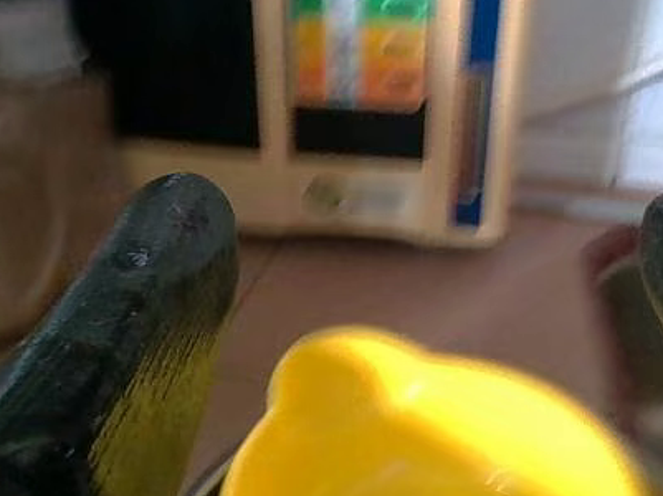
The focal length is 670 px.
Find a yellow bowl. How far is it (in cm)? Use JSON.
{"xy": [402, 472], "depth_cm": 22.0}
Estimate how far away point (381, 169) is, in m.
0.350
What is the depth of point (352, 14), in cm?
31.8
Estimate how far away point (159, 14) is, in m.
0.324
